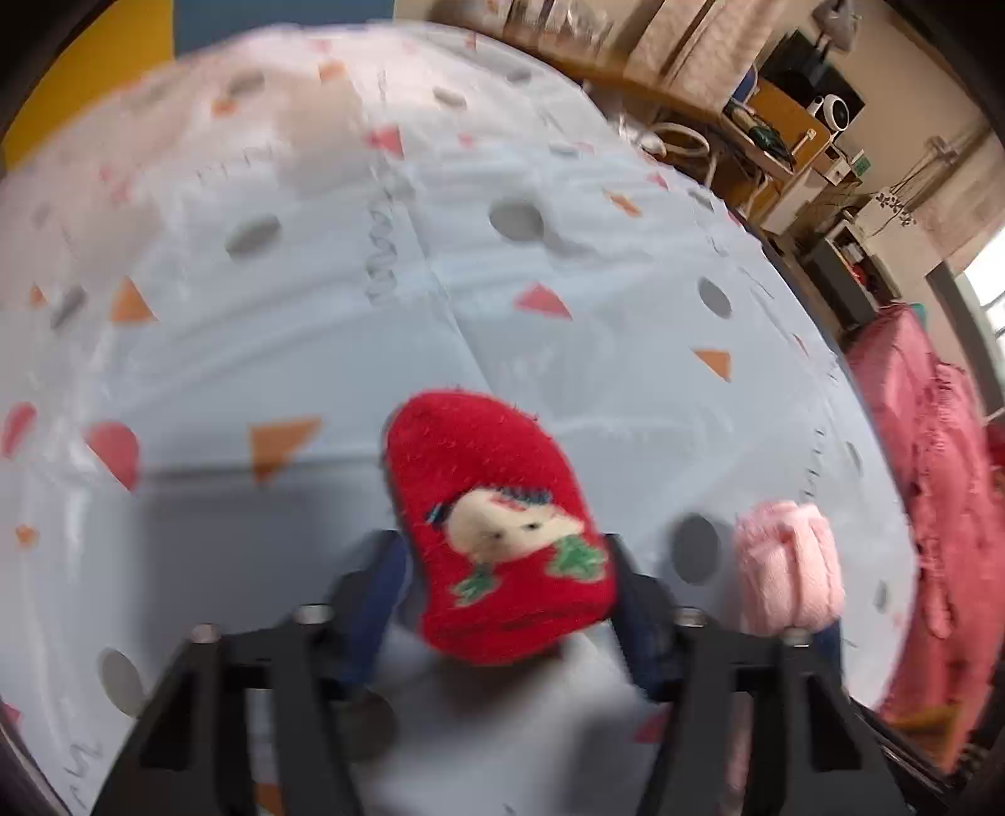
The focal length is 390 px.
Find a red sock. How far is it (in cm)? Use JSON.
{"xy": [504, 536], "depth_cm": 9.7}
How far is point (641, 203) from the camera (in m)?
0.237
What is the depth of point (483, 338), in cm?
15.9
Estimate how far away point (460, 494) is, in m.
0.110
